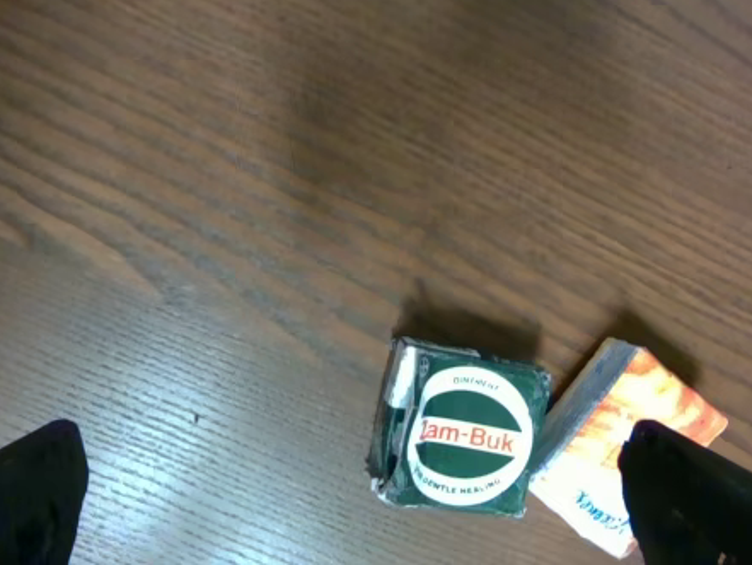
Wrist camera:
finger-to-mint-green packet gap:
132mm
